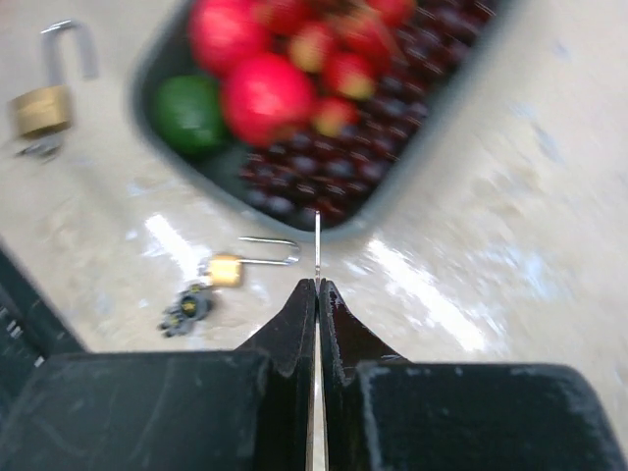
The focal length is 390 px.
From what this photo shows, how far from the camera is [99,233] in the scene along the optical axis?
391 millimetres

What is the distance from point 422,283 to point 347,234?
0.095m

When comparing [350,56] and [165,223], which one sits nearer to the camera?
[350,56]

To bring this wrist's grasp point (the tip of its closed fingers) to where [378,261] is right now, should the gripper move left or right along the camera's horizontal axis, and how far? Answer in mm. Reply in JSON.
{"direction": "right", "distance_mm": 53}

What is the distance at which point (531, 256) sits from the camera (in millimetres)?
336

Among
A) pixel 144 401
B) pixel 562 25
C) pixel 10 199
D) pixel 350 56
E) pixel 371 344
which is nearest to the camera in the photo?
pixel 144 401

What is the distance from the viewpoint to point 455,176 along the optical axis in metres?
0.354

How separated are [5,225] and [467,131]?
48.3 cm

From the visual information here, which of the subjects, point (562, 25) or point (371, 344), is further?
point (562, 25)

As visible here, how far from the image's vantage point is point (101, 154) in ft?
1.322

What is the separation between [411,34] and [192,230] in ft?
0.877

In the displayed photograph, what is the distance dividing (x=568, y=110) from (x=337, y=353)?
0.380 m

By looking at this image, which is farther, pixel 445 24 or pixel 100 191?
pixel 100 191

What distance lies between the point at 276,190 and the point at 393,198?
0.364 ft

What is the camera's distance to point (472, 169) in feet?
1.159

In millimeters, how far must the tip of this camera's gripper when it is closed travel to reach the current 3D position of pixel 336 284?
206

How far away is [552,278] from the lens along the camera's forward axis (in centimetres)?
33.2

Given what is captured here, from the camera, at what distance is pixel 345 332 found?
9.2 centimetres

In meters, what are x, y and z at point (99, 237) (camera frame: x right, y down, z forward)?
(-0.226, -0.004, 0.390)

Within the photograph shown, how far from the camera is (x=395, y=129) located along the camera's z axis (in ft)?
1.069

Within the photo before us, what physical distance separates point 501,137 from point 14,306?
1.681ft

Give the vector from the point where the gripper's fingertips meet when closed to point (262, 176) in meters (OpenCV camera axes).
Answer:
(-0.050, -0.074, 0.184)

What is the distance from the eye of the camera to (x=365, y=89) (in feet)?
1.042

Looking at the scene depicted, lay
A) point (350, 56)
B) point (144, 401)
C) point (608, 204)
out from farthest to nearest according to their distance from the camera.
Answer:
point (608, 204)
point (350, 56)
point (144, 401)

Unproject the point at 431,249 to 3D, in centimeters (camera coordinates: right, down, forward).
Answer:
(9.9, 0.7, 34.8)

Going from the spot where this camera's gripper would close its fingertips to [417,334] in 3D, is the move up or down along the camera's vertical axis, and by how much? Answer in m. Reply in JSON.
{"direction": "down", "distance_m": 0.064}

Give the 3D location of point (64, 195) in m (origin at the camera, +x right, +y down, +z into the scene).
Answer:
(-0.271, -0.048, 0.402)
